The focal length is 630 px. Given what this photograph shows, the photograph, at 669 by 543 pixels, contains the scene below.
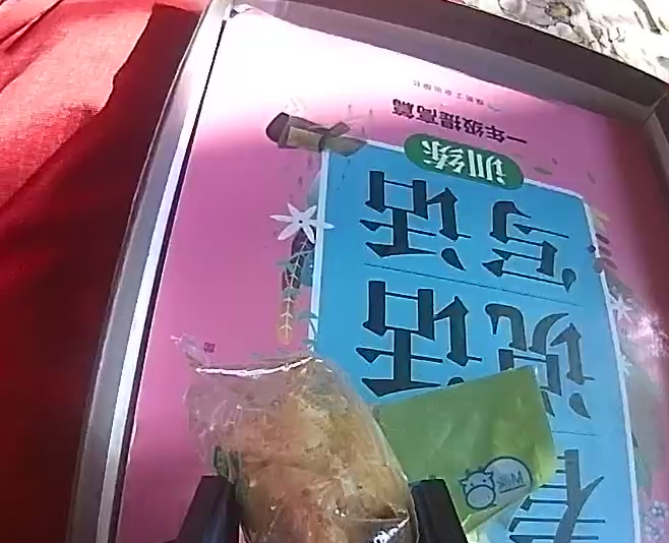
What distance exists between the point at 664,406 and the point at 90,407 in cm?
19.4

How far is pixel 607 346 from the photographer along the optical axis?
214 mm

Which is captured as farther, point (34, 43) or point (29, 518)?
point (34, 43)

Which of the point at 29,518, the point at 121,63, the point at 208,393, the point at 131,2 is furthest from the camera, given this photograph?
the point at 131,2

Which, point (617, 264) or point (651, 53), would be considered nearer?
point (617, 264)

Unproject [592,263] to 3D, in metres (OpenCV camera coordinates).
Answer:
(0.102, -0.005, 0.235)

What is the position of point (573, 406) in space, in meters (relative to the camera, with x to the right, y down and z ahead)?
(0.081, 0.044, 0.196)

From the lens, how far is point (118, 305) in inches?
5.91

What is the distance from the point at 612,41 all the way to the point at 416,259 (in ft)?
0.773

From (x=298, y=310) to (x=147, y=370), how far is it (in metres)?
0.049

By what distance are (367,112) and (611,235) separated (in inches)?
4.47

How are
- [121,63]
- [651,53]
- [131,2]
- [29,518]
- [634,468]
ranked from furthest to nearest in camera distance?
[651,53] > [131,2] > [121,63] > [634,468] > [29,518]

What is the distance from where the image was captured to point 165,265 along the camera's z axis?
0.189m

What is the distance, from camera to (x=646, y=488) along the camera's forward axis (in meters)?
0.186

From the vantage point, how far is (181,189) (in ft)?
0.679

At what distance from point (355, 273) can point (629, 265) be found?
0.397 ft

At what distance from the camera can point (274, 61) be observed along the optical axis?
0.247 m

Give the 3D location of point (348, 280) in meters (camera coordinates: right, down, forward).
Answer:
(0.004, 0.003, 0.202)

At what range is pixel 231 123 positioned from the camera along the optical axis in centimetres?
22.5

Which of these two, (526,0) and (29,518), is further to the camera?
(526,0)

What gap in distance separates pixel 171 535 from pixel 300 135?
14.8 cm

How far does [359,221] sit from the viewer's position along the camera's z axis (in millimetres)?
217

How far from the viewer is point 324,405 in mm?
110
